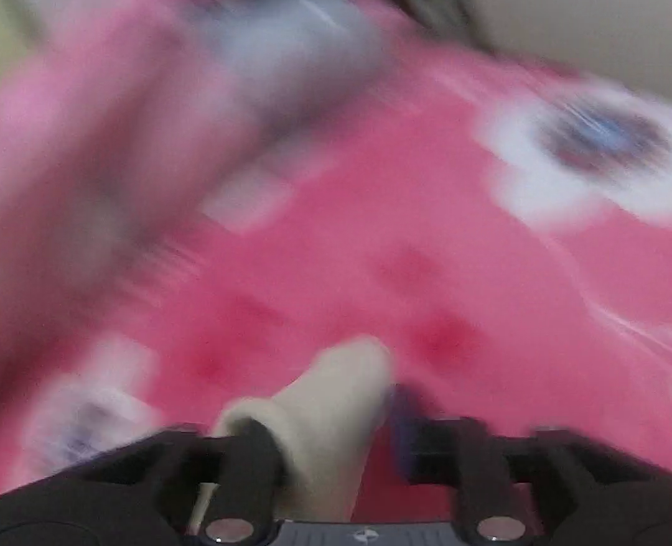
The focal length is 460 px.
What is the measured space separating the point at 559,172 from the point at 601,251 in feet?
0.334

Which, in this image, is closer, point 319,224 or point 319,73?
point 319,224

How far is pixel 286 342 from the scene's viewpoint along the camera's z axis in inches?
14.47

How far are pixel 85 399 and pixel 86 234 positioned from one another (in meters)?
0.213

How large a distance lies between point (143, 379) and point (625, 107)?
541mm

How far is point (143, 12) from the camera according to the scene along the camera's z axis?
53.3 cm

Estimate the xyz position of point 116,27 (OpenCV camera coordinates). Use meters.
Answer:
(-0.303, -0.333, 0.515)

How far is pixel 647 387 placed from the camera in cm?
19.2

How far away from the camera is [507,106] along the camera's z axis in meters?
0.460

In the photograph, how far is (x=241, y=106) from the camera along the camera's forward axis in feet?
1.817

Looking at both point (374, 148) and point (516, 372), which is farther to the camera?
point (374, 148)

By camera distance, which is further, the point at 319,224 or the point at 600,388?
the point at 319,224

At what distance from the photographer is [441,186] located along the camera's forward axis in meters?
0.411

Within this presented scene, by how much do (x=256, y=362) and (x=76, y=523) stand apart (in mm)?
321

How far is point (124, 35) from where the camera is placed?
1.696 feet

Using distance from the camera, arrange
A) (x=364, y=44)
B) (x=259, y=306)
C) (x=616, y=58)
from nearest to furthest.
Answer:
(x=259, y=306), (x=364, y=44), (x=616, y=58)

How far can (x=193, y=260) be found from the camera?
53.6 cm

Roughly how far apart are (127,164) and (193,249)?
5.59 inches

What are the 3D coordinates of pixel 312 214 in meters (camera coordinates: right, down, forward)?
(-0.024, -0.060, 0.482)

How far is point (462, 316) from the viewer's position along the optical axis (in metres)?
0.297

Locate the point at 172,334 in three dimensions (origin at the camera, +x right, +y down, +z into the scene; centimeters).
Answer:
(-17.0, 6.2, 45.9)

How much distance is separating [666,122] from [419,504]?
366mm

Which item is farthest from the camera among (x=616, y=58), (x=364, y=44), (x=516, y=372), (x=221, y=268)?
(x=616, y=58)
